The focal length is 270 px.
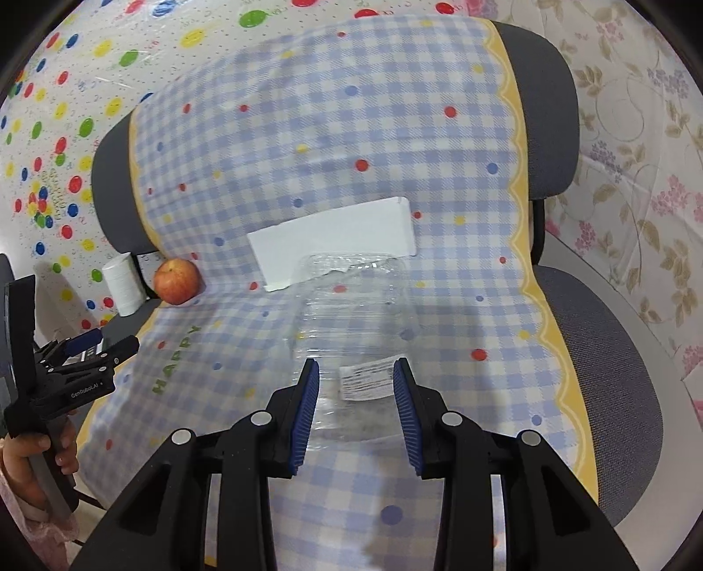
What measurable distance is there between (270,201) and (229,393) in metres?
0.23

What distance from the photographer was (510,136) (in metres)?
0.24

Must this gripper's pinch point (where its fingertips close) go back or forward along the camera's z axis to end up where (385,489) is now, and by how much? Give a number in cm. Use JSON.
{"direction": "forward", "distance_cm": 2.8}

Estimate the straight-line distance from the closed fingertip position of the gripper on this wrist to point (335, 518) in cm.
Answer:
11.8

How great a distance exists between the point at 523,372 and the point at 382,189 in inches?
9.99

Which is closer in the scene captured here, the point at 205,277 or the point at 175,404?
the point at 175,404

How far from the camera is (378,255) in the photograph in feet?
1.15

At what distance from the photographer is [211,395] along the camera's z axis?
0.23 meters

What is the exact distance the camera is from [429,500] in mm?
146

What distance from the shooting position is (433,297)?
0.30 metres

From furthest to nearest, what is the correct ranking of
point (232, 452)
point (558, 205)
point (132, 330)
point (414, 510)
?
point (558, 205)
point (132, 330)
point (414, 510)
point (232, 452)

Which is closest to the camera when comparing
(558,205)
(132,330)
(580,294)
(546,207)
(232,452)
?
(232,452)

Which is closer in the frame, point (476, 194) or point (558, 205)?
point (476, 194)

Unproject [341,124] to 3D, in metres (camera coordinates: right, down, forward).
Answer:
(-0.016, -0.205, 0.267)

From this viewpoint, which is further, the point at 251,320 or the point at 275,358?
the point at 251,320

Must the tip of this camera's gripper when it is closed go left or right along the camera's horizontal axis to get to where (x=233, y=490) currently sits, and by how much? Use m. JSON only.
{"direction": "left", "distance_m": 0.030}

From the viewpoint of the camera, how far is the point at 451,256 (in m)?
0.33

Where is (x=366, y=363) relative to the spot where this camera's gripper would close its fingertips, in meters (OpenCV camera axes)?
(0.009, 0.021, 0.113)

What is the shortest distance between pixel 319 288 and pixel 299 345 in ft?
0.31

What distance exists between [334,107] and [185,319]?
1.163 feet

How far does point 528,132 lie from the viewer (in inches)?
9.27

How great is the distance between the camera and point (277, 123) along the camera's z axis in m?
0.27

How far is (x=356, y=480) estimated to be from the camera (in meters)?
0.16

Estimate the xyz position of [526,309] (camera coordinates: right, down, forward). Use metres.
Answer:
(0.192, 0.011, 0.260)

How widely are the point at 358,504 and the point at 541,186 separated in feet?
1.32

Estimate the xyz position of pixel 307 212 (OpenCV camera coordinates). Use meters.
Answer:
(-0.059, -0.109, 0.320)

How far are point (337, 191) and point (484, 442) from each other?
0.31m
